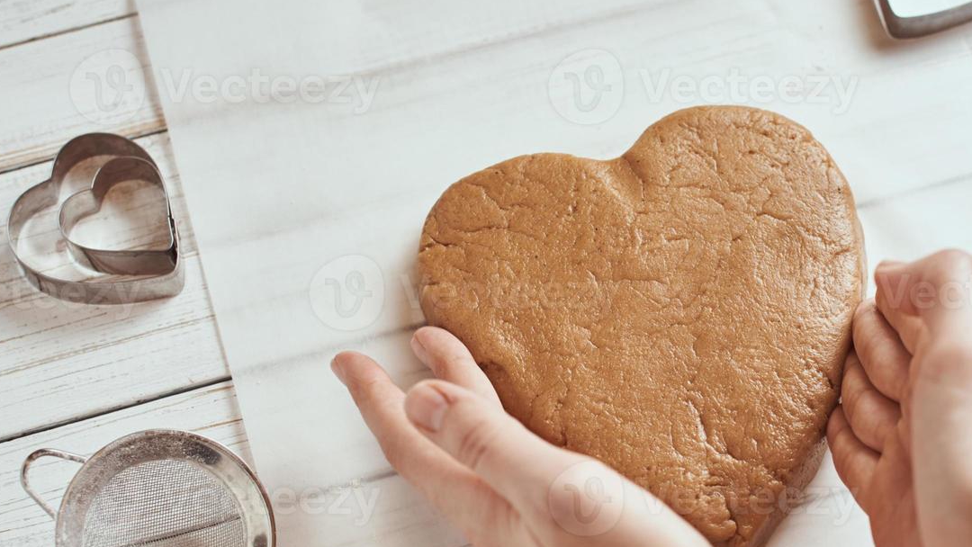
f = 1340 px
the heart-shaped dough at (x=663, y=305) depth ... 48.6 cm
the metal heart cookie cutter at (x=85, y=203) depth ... 52.8 cm
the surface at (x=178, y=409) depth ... 51.2 cm
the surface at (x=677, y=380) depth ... 47.8 cm
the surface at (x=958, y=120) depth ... 55.6 cm
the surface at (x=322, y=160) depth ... 53.9 cm
